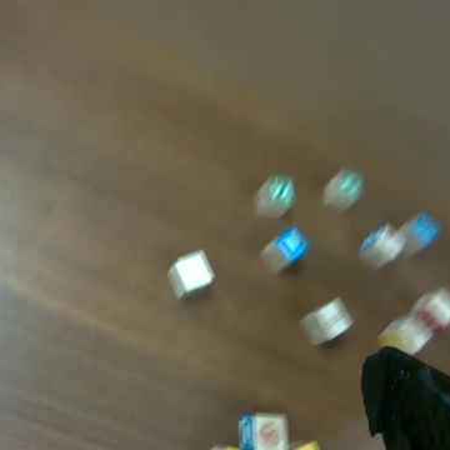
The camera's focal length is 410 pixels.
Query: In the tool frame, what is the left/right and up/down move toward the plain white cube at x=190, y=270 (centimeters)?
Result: 1.2 right, 14.2 down
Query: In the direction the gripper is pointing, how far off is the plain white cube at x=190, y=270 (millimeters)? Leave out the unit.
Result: 267
